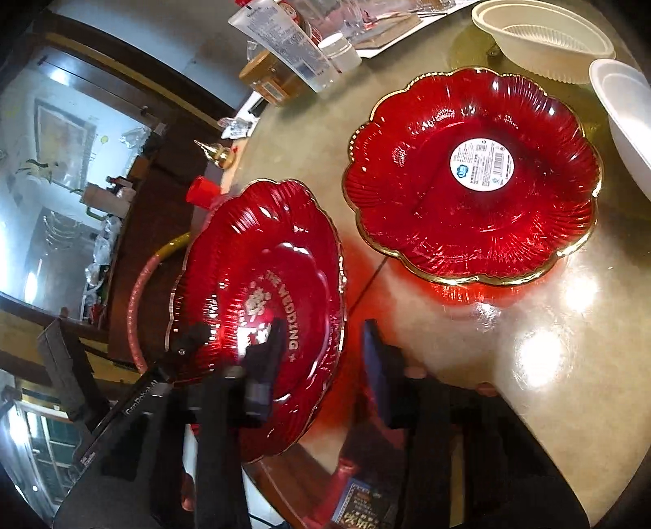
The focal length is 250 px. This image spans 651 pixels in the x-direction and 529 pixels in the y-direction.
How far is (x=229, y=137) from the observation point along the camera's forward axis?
45.5 cm

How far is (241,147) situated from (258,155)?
0.327 ft

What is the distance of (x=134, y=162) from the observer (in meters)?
0.864

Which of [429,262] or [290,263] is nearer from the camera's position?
[429,262]

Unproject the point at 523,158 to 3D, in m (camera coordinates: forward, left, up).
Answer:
(0.106, -0.122, 0.066)

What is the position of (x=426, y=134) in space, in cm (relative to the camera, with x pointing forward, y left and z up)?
(14.7, -7.2, 9.1)

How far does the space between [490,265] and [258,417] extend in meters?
0.110

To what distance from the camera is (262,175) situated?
32.6 centimetres

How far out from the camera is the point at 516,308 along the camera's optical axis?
119mm

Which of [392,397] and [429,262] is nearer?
[392,397]

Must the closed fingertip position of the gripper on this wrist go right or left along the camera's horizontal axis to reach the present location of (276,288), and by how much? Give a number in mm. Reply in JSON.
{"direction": "left", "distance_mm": 38}

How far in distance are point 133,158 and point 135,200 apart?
0.876 feet

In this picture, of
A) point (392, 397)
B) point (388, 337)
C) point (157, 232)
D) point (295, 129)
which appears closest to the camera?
point (392, 397)

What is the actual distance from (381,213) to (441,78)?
11.9cm

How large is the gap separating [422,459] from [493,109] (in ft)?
0.625

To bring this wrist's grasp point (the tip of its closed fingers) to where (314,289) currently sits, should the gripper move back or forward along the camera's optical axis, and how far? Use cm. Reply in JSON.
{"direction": "forward", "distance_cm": 3.9}

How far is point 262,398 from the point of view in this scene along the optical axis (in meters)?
0.077

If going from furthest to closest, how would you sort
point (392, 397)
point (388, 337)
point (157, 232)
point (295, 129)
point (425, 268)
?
1. point (157, 232)
2. point (295, 129)
3. point (388, 337)
4. point (425, 268)
5. point (392, 397)

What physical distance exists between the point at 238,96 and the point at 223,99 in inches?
4.34

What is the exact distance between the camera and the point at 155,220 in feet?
3.022

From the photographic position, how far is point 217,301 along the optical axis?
0.224m

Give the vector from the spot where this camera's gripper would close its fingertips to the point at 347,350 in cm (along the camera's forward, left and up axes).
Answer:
(5.1, -1.8, -2.7)

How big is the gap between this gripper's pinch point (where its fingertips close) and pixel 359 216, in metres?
0.068

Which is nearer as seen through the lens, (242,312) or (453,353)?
(453,353)

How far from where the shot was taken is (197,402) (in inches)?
2.82

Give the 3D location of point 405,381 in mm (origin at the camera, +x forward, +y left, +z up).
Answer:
(78, -29, -41)

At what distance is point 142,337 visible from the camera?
767mm
